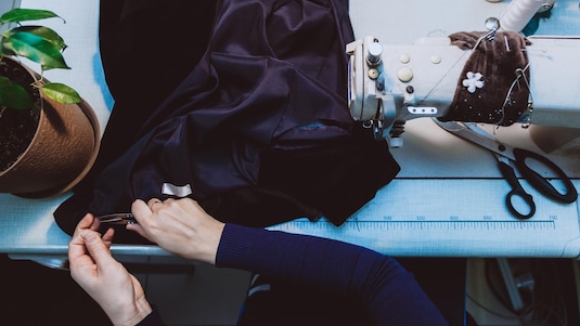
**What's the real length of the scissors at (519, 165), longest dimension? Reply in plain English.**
Best guess, 229 mm.

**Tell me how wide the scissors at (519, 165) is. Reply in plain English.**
Approximately 86 mm.

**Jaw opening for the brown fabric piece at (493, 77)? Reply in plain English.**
That'd be about 116 mm.

